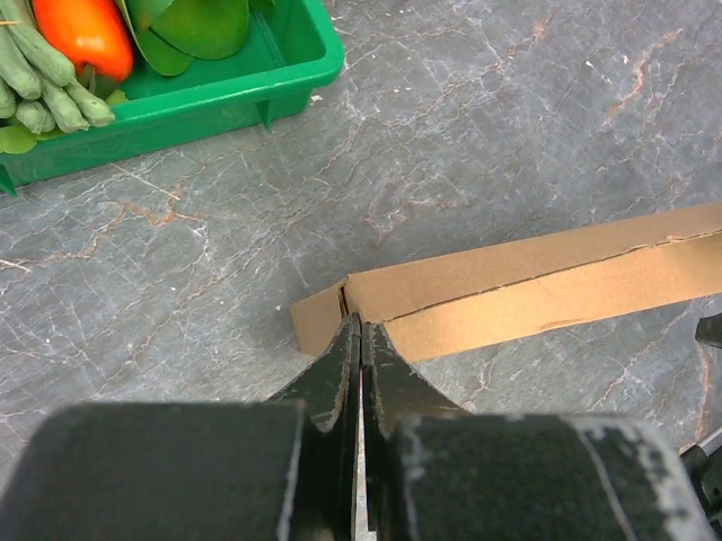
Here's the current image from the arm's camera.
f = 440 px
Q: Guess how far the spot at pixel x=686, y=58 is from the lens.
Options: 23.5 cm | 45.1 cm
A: 45.1 cm
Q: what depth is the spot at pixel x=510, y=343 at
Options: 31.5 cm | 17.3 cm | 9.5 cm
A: 31.5 cm
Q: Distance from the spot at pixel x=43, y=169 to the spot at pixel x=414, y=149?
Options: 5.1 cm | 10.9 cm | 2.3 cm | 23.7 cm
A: 23.7 cm
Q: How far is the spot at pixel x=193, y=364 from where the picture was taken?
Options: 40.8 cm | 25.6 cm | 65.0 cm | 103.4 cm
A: 25.6 cm
